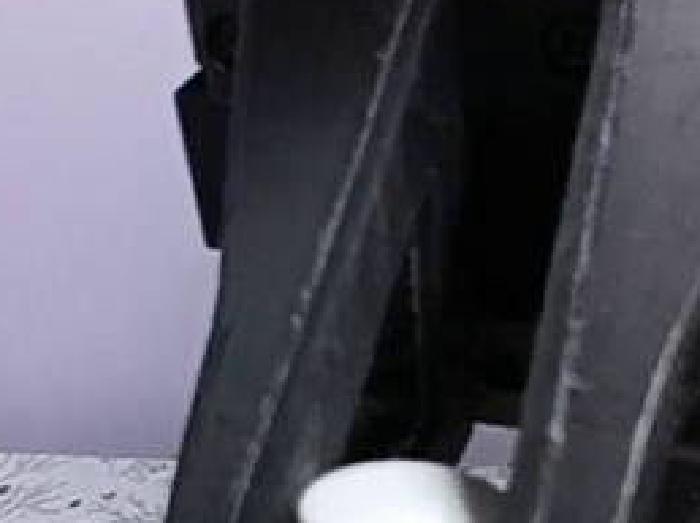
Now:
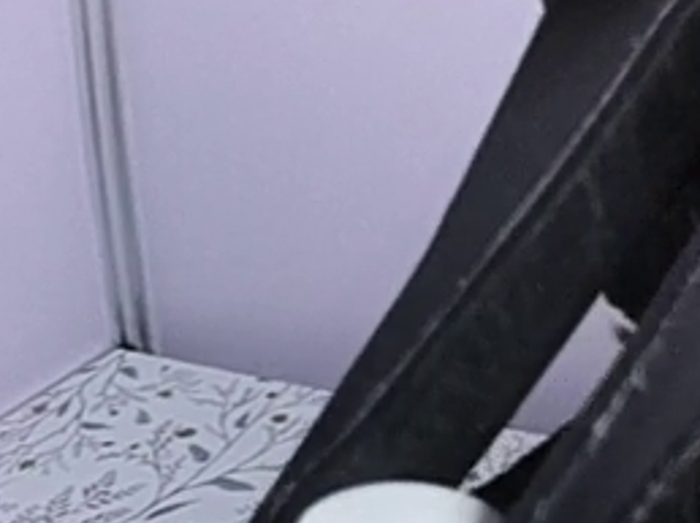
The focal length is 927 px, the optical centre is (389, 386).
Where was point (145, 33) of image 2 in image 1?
out of view
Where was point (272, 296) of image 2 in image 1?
out of view
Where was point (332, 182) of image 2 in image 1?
[17, 248]
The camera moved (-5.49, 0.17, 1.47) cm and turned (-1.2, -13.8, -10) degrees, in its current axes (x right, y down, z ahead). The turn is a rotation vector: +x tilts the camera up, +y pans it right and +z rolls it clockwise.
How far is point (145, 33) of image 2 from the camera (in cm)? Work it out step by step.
In image 1: out of view, so can't triangulate
Depth ≈ 76.9 cm
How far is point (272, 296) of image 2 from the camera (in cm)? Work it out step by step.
In image 1: out of view, so can't triangulate
Depth ≈ 82.3 cm
